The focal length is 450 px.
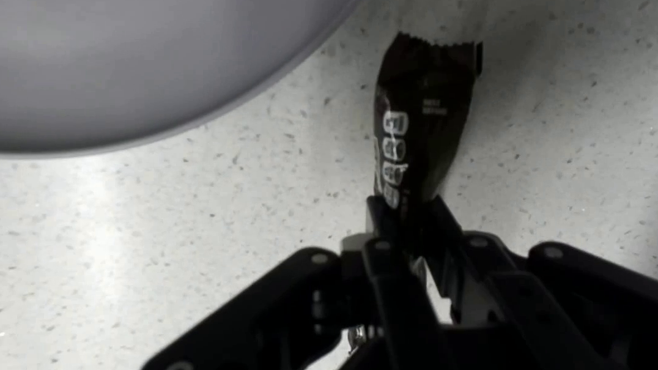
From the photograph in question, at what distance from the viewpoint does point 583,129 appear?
0.647 ft

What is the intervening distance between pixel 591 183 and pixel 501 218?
0.045 metres

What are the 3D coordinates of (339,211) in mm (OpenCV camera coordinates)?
(5, 12, 199)

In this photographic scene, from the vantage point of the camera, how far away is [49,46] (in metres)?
0.142

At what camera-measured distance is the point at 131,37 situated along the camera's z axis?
145 millimetres

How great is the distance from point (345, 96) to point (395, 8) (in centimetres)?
3.6

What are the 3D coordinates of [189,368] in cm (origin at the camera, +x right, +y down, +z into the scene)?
(-2.6, 3.4, 8.4)

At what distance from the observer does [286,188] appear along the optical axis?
0.620 ft

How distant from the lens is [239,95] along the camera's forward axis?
148mm

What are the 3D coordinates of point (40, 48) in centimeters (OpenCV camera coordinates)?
(-9.3, -4.4, 14.2)

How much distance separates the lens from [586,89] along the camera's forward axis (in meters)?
0.187

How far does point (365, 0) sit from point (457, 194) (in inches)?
3.79

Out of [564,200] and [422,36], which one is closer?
[422,36]

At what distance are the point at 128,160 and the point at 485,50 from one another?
14.4 cm

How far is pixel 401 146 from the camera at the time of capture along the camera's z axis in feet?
0.451

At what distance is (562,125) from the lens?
0.638 ft

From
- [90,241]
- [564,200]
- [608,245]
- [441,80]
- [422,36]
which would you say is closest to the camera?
[441,80]

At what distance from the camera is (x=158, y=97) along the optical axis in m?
0.150

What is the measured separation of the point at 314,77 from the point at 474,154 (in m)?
0.079

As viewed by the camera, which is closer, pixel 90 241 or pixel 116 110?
pixel 116 110

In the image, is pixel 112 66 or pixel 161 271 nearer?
pixel 112 66

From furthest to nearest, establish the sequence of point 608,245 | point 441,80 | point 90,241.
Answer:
point 608,245, point 90,241, point 441,80
